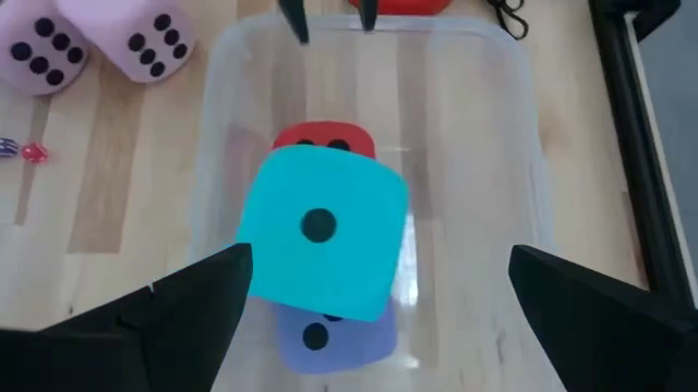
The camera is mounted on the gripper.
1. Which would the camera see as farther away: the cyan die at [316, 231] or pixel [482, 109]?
The farther one is pixel [482, 109].
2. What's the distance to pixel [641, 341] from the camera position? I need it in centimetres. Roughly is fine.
Roughly 6 cm.
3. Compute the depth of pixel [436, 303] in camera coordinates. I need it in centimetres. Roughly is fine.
The depth is 32 cm.
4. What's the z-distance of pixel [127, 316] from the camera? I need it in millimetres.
Around 62 mm.
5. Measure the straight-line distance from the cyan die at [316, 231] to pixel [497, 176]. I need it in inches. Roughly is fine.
Close to 10 in.
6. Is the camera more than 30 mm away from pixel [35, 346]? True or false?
true
